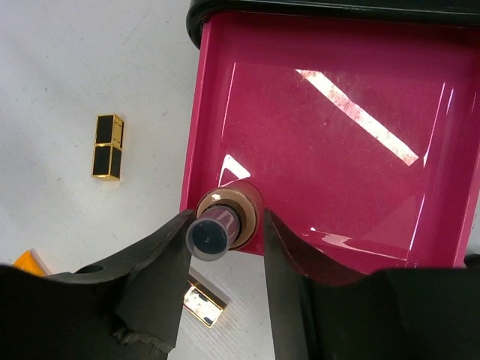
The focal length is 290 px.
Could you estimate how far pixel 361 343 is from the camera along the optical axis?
0.125ft

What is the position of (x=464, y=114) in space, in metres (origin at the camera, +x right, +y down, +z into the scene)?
(0.133, -0.042, 0.172)

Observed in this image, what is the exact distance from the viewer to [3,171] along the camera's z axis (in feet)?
1.202

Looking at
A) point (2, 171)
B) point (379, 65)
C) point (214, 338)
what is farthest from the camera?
point (2, 171)

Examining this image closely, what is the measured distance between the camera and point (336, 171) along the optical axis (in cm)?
19.6

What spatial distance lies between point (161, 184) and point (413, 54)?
0.264m

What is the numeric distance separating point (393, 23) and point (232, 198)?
0.417ft

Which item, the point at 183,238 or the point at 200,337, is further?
the point at 200,337

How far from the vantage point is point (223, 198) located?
15.1cm

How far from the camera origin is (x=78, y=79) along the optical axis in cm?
37.9

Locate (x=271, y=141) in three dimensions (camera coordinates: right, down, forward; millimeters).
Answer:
(22, -30, 203)

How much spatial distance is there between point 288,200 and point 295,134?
0.045 metres

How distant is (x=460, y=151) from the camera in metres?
0.171

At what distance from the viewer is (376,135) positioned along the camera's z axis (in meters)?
0.189

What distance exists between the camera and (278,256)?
9.1cm

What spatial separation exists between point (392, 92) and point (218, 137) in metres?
0.117

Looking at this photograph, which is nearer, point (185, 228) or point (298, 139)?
point (185, 228)
